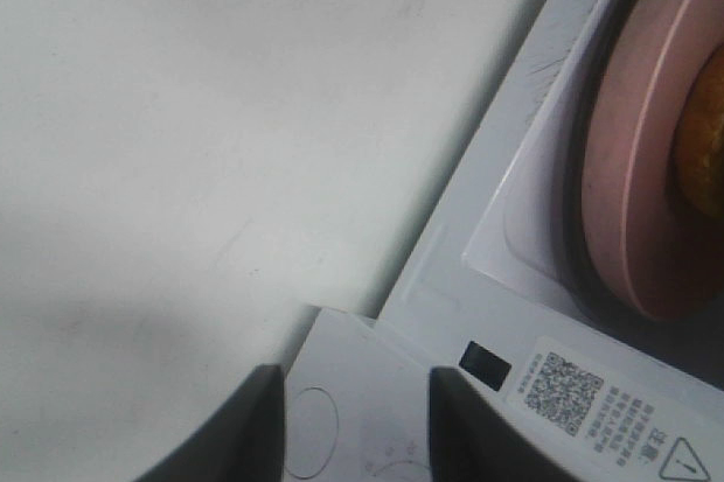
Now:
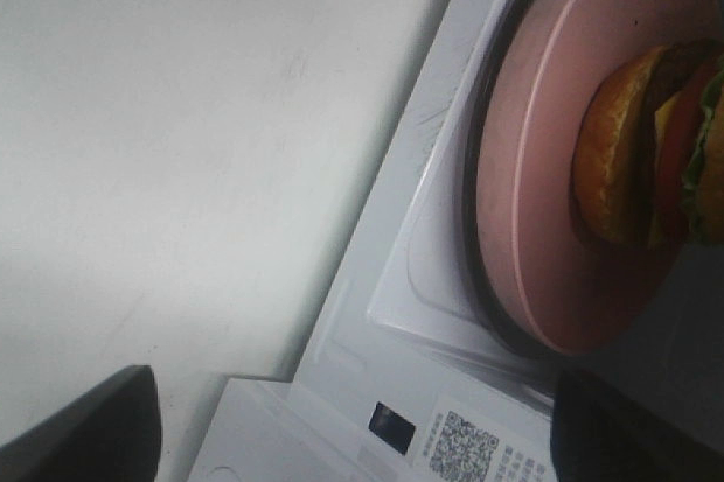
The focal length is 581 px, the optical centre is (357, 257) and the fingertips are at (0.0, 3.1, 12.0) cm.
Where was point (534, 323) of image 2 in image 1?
[629, 284]
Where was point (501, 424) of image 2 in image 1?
[607, 366]
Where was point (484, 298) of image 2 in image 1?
[573, 256]
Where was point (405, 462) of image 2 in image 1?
[498, 398]
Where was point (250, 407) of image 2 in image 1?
[343, 336]
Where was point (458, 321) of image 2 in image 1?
[543, 278]
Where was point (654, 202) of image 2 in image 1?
out of view
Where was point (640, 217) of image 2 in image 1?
out of view
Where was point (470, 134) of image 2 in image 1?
[585, 86]
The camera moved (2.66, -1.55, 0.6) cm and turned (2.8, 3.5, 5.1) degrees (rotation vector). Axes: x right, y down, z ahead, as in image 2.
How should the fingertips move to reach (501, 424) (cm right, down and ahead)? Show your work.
Same point in image 1: (607, 366)
Lens distortion: small
Corrected for the turn = (607, 366) rotated by (-2.8, -3.5, -5.1) degrees = (578, 372)
Parallax in x = 578 - 501 = 77 px
Pixels from centre = 578 - 357 = 221 px
Depth = (focal length * move right - pixels from centre * move ahead) / parallax = (581 * 2.66 - 221 * 0.6) / 77 = (1545.46 - 132.6) / 77 = 1412.86 / 77 = 18.3 cm
Right of the camera = (x - centre x) * depth / focal length = (501 - 357) * 18.3 / 581 = 4.5 cm
Down from the camera = (y - centre y) * depth / focal length = (424 - 257) * 18.3 / 581 = 5.3 cm
From the fingertips = (right, down, depth) - fingertips = (4.5, 5.3, 18.3) - (0.0, 3.1, 12.0) = (4.5, 2.2, 6.3) cm
Is that point where the fingertips would close? no
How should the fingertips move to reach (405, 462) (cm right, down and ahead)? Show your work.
Same point in image 1: (498, 398)
Lens distortion: small
Corrected for the turn = (498, 398) rotated by (-2.8, -3.5, -5.1) degrees = (476, 415)
Parallax in x = 476 - 405 = 71 px
Pixels from centre = 476 - 357 = 119 px
Depth = (focal length * move right - pixels from centre * move ahead) / parallax = (581 * 2.66 - 119 * 0.6) / 71 = (1545.46 - 71.4) / 71 = 1474.06 / 71 = 20.8 cm
Right of the camera = (x - centre x) * depth / focal length = (405 - 357) * 20.8 / 581 = 1.7 cm
Down from the camera = (y - centre y) * depth / focal length = (462 - 257) * 20.8 / 581 = 7.3 cm
From the fingertips = (right, down, depth) - fingertips = (1.7, 7.3, 20.8) - (0.0, 3.1, 12.0) = (1.7, 4.2, 8.8) cm
Is that point where the fingertips would close? no
